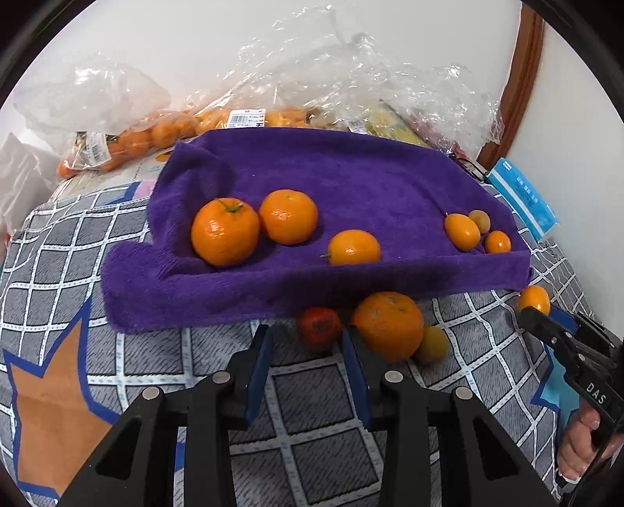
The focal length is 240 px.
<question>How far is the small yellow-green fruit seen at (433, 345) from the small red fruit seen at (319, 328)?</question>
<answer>6.9 centimeters</answer>
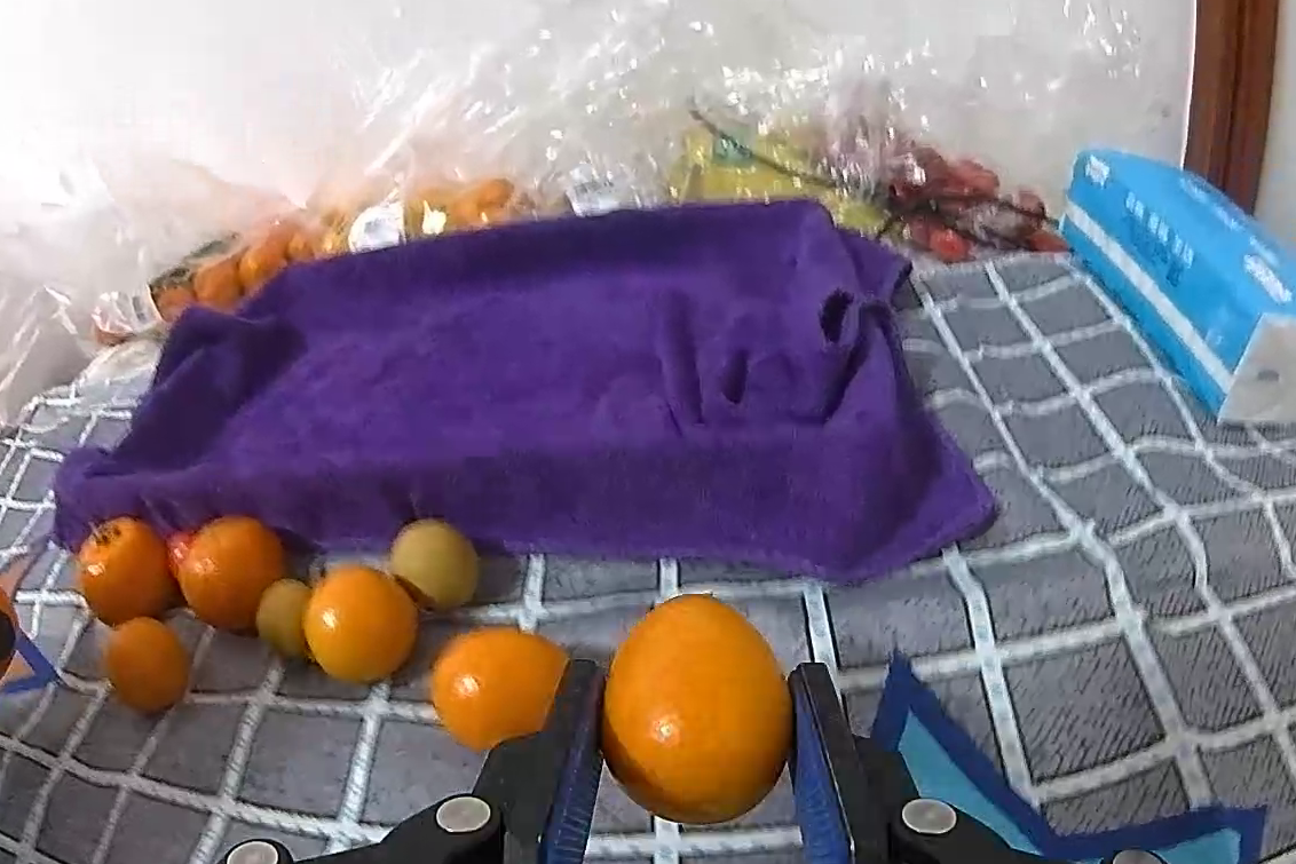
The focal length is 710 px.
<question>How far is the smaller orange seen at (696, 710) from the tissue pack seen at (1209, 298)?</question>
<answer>26.3 centimeters</answer>
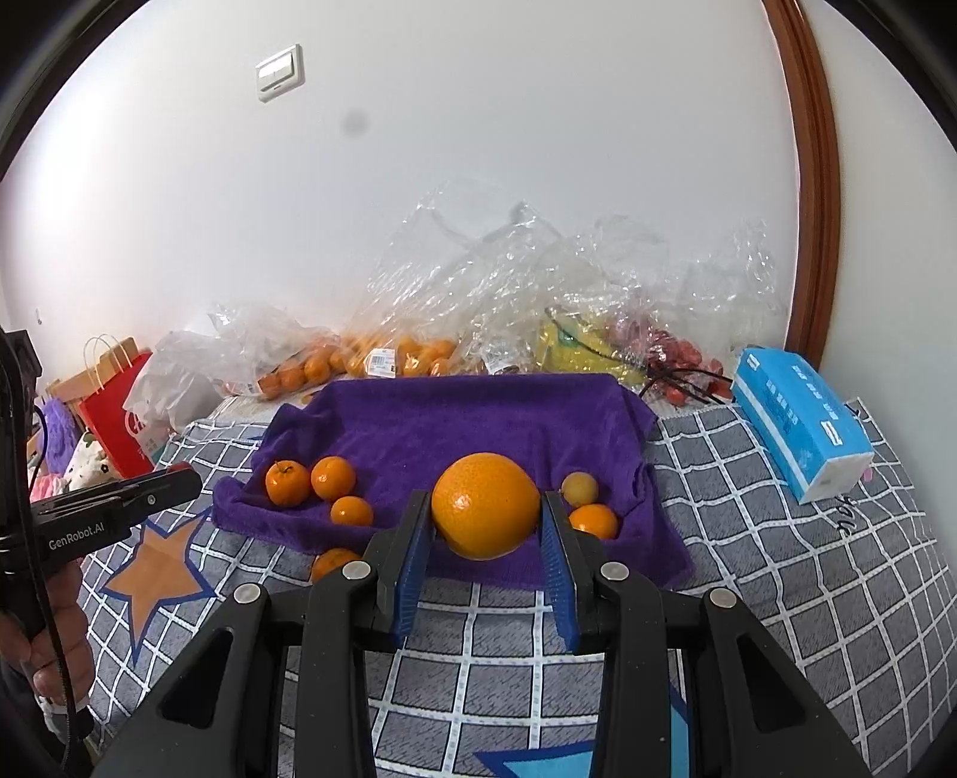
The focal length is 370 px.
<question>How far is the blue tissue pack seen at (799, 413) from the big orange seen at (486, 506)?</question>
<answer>28.4 centimeters</answer>
